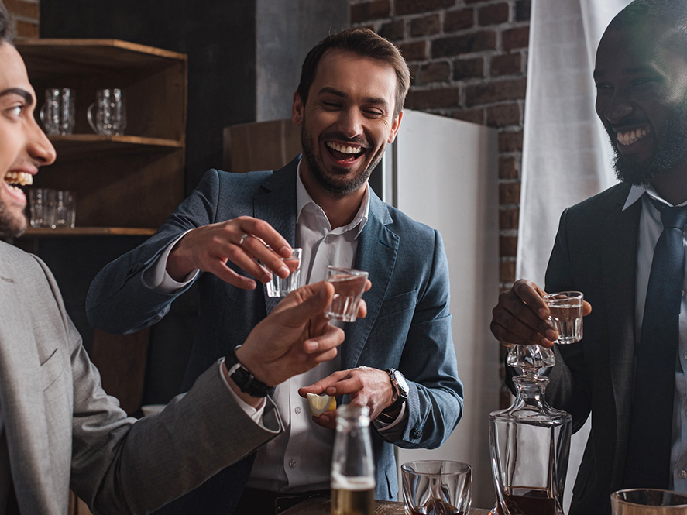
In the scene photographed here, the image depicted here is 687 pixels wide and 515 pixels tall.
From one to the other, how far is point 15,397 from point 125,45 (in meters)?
2.18

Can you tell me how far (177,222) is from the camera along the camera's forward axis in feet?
5.84

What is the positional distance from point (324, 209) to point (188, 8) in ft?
6.12

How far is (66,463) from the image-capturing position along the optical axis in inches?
50.1

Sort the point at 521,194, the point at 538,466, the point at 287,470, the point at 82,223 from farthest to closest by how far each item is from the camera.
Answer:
the point at 82,223 → the point at 521,194 → the point at 287,470 → the point at 538,466

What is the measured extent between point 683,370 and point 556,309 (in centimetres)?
49

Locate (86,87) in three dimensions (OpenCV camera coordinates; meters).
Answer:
(-1.20, -0.79, 3.52)

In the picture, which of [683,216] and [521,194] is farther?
[521,194]

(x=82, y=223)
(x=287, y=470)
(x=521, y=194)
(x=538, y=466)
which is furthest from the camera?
(x=82, y=223)

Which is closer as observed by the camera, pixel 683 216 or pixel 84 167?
pixel 683 216

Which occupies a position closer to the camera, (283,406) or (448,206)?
(283,406)

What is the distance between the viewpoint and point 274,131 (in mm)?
2857

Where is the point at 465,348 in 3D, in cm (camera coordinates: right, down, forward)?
(48, 36, 311)

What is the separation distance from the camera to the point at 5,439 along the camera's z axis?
1.23m

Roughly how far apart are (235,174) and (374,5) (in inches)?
75.0

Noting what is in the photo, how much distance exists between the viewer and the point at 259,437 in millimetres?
1231

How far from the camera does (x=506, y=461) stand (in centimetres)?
121

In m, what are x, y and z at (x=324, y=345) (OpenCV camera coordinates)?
(-0.03, 0.14, 1.20)

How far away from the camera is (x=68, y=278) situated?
364 centimetres

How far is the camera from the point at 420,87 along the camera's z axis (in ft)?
11.3

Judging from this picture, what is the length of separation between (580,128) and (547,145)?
0.13 meters

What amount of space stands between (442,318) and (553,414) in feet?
2.08

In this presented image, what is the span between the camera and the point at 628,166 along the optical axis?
5.88 feet
